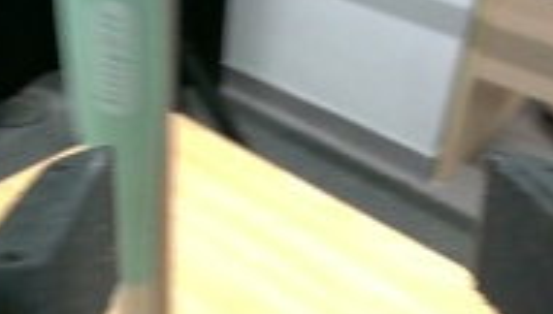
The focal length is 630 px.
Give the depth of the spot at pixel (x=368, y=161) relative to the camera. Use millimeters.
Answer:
about 1819mm
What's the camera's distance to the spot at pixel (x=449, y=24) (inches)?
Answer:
about 59.0in
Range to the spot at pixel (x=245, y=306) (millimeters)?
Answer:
about 537mm
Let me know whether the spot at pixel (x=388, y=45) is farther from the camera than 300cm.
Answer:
no
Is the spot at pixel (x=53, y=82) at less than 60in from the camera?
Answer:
no
